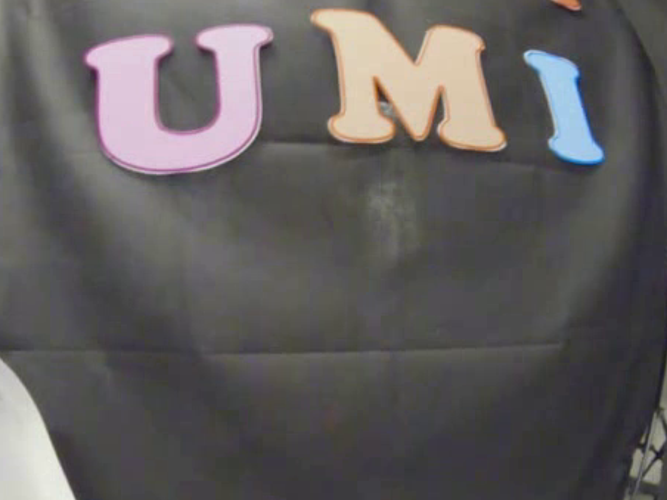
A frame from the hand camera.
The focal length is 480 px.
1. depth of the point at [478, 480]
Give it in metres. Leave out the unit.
0.760
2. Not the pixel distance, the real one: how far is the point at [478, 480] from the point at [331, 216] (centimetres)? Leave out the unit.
59.2
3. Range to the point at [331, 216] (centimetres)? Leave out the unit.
74.2
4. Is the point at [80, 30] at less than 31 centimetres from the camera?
No.
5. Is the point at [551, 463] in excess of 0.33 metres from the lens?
Yes.
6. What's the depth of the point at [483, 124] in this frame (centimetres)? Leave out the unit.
81.6
